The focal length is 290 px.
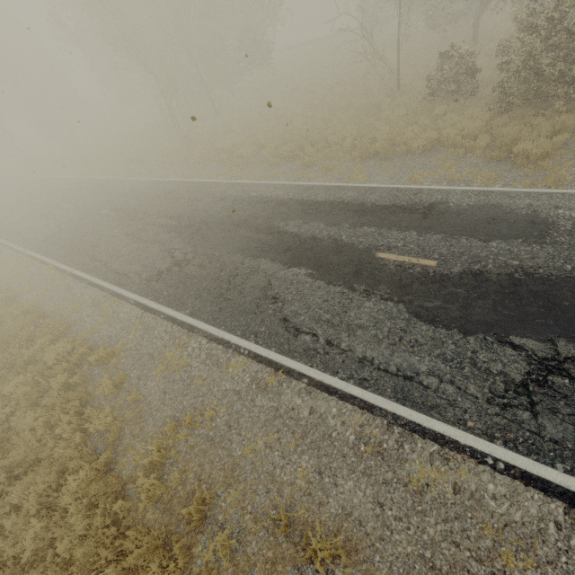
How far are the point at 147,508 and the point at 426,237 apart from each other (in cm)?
853

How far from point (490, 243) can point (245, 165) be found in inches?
483

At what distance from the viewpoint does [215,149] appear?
18.3 metres

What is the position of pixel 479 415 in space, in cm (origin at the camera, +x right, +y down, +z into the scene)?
(310, 207, 464)

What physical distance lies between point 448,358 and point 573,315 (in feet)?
7.71

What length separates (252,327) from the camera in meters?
7.20

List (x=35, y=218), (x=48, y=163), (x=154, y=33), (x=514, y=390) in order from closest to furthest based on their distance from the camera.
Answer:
1. (x=514, y=390)
2. (x=35, y=218)
3. (x=154, y=33)
4. (x=48, y=163)

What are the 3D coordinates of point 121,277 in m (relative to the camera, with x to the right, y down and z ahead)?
(-6.06, -0.38, 10.52)

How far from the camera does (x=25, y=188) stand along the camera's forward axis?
24.5m

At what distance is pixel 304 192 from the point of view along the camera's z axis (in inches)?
439

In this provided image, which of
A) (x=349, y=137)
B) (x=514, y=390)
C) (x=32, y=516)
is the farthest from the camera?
(x=349, y=137)

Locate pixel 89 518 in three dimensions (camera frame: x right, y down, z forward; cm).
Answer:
(-361, 422, 524)

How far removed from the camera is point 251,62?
2458 centimetres

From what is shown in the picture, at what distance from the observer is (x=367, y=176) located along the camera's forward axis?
11.1 metres

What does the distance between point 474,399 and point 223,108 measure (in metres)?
29.1

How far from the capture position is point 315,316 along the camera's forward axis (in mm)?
6844

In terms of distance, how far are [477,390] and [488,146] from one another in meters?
9.56

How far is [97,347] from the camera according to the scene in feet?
28.0

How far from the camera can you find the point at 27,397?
7570 millimetres

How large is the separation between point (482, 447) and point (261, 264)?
21.3 ft

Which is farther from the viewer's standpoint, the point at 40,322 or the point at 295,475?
the point at 40,322

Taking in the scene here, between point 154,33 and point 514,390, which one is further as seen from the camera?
point 154,33
